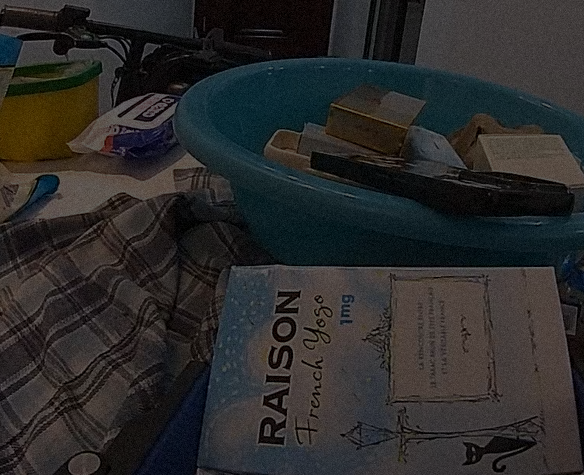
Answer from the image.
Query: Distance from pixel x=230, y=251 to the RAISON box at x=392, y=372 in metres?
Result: 0.227 metres.
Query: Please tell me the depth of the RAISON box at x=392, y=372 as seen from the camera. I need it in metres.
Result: 0.104 metres.
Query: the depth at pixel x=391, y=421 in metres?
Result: 0.098 metres.
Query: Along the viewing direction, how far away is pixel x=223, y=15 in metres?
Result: 3.769 metres.
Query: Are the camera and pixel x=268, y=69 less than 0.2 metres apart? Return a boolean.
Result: False
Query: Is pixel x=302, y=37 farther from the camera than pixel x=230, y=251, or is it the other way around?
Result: Pixel x=302, y=37.
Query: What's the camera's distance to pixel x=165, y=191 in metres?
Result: 0.422 metres.
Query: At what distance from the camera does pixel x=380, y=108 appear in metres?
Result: 0.329 metres.
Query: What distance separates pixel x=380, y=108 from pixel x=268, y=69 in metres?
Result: 0.130 metres.
